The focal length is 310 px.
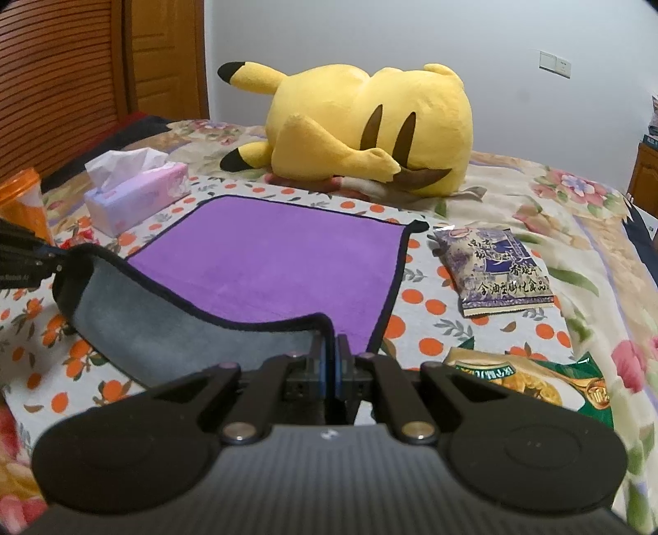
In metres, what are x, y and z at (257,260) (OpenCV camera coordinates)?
(-0.076, -0.010, 0.311)

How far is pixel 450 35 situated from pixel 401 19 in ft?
0.826

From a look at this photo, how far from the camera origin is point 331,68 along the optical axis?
476 mm

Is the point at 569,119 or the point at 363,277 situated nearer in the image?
the point at 363,277

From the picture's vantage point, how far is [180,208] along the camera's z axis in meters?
0.419

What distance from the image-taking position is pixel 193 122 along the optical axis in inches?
34.38

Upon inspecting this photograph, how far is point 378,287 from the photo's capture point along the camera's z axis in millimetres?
282

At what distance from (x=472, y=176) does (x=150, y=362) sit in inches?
25.62

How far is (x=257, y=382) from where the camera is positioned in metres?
0.077

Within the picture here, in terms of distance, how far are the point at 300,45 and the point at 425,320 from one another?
166.9 centimetres

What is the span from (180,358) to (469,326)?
0.232m

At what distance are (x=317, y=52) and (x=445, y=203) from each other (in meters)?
1.357

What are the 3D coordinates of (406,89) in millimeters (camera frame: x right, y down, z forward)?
(123, -294, 423)

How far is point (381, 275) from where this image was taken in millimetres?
296

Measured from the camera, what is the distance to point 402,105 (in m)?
0.427

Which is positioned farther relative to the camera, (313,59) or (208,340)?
(313,59)

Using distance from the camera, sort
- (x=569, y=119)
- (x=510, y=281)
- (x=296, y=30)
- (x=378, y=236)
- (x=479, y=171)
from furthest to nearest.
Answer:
(x=296, y=30), (x=569, y=119), (x=479, y=171), (x=378, y=236), (x=510, y=281)

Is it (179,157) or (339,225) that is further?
(179,157)

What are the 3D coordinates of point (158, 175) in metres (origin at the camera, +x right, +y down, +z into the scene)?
(-0.259, -0.142, 0.388)

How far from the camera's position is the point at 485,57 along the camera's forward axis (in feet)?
3.407

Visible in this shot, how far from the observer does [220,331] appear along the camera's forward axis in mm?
182

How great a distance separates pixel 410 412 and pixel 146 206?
452 mm

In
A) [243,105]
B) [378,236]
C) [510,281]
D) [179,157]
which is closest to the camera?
[510,281]
